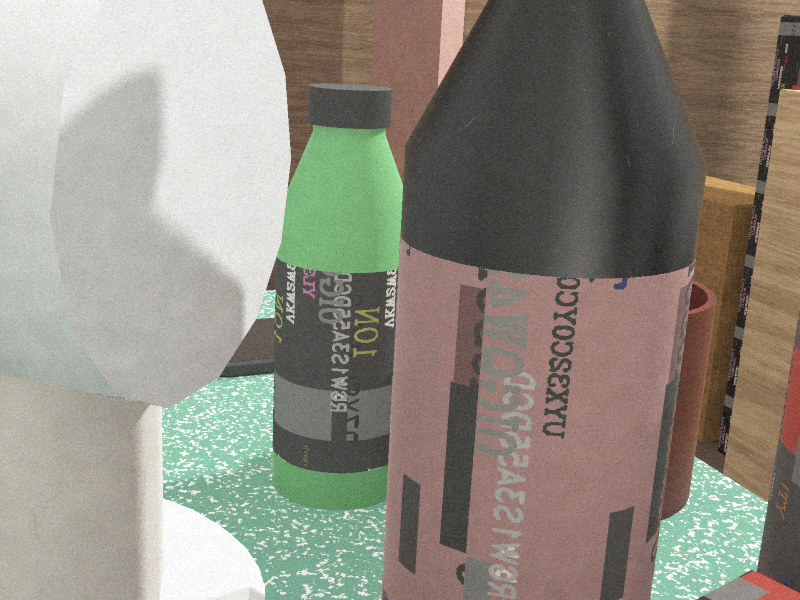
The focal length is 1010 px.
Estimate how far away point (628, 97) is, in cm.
20.8
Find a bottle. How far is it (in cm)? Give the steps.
Position in the image: (337, 305)
Endpoints: (324, 508), (347, 84)
Span in pixels = √((347 - 324)² + (508 - 84)²) = 425 px
Physical span ≈ 15.4 cm
Depth = focal length × physical span / span in pixels = 1010 × 15.4 / 425 = 36.6 cm
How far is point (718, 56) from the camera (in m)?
2.926
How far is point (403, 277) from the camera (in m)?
0.235
